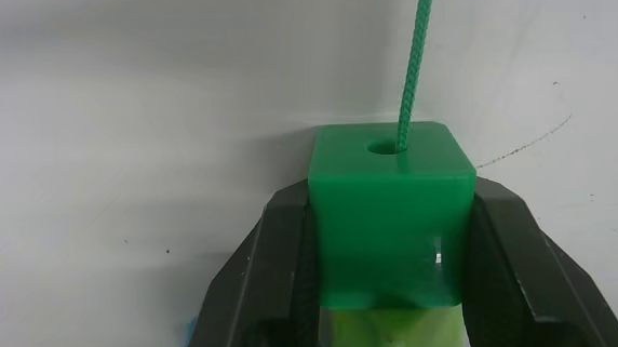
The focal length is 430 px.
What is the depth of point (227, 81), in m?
0.099
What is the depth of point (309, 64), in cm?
9.7
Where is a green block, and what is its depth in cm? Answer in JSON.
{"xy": [392, 210], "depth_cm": 7.4}
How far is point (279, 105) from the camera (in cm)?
10.1
